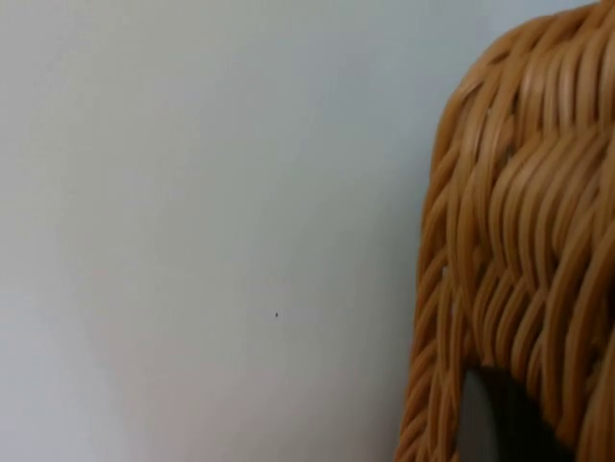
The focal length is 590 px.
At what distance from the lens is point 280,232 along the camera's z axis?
0.225 meters

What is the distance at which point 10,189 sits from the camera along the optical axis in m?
0.168

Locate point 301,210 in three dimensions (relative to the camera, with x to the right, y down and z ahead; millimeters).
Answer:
(-4, -12, 229)

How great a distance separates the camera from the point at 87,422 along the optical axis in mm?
190

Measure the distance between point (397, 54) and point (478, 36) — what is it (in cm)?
5.8

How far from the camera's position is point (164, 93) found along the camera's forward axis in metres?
0.193

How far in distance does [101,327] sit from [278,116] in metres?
0.096

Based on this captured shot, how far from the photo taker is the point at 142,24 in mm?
187

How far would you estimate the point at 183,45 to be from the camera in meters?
0.196

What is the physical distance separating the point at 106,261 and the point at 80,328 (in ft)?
0.073

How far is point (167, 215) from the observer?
0.197 meters

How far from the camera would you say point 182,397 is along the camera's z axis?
8.24 inches

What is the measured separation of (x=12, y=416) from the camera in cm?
17.5

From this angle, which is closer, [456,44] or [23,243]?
[23,243]

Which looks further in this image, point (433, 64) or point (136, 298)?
point (433, 64)

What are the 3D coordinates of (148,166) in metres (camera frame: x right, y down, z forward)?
(-0.053, -0.024, 0.192)

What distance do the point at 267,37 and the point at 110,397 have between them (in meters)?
0.136

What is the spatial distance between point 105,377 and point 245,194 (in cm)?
7.8

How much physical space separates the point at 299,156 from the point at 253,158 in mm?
20

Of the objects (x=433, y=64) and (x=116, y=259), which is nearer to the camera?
(x=116, y=259)

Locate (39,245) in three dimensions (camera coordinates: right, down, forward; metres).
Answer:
(-0.080, 0.001, 0.175)
